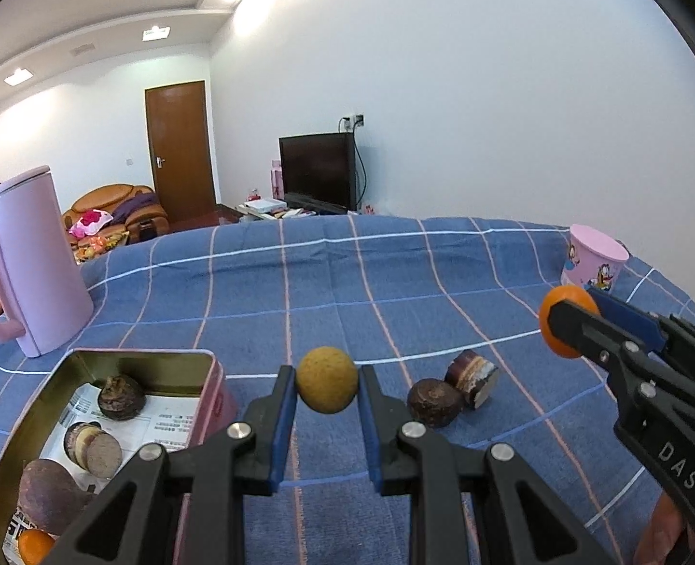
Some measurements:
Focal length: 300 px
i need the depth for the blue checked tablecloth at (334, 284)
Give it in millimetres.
329 millimetres
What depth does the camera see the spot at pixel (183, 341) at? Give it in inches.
9.8 inches
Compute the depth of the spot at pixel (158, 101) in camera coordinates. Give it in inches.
110.7 inches
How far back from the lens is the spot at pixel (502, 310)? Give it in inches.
11.6 inches
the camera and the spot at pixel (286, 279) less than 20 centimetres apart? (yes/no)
No
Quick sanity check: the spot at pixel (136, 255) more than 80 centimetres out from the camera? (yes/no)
No
